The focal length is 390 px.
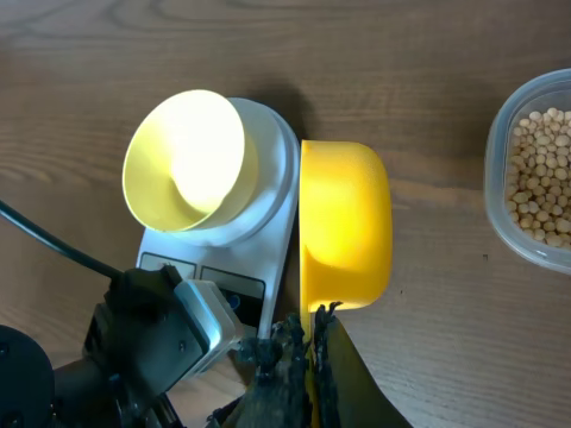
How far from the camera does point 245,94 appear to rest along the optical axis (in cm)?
40.5

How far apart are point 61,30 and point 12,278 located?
37.1cm

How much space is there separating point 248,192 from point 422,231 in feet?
0.46

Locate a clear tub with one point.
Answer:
(503, 226)

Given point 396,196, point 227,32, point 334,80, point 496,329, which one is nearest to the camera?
point 496,329

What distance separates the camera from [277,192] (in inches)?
12.63

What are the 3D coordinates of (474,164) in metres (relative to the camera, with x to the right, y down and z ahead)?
(0.146, -0.038, 0.293)

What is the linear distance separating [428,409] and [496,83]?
25.3cm

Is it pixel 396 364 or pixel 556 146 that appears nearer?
pixel 556 146

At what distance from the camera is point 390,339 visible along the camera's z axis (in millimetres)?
289

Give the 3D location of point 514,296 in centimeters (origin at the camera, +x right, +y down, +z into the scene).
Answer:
(15.9, 5.7, 26.1)

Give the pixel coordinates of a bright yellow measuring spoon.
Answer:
(344, 226)

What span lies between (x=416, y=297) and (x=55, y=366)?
387mm

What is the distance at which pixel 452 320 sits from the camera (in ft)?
0.90

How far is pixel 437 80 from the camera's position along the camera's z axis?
32.2 centimetres

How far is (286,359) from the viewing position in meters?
0.08

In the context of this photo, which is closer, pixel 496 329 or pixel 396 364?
pixel 496 329

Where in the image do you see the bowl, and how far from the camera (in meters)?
(184, 161), 0.355 meters

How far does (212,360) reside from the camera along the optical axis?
21.0cm

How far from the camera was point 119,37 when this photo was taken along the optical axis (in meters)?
0.52
